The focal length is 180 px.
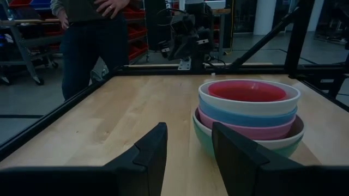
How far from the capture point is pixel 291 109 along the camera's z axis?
237 mm

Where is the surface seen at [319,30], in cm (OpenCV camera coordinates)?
(400.5, -192.4, 486.9)

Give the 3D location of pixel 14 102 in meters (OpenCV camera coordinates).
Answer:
(-2.168, 0.034, 2.346)

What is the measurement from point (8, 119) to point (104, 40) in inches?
69.69

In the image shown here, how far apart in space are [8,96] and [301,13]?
344.8 cm

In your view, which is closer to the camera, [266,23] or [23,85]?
[23,85]

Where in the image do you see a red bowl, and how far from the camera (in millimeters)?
[247,91], 329 millimeters

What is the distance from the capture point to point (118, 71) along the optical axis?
0.795m

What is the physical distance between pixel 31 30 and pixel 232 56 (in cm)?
379.2

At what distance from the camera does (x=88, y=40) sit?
1.068 meters

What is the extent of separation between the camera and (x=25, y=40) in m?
2.757

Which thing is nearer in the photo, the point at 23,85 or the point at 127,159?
the point at 127,159

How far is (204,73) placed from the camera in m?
0.741

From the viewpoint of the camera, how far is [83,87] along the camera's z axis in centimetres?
113.5

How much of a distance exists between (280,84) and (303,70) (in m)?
0.509

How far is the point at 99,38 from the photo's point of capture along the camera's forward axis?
1.075 meters

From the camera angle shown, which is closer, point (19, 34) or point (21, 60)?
point (19, 34)

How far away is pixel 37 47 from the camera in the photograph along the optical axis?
3277 mm
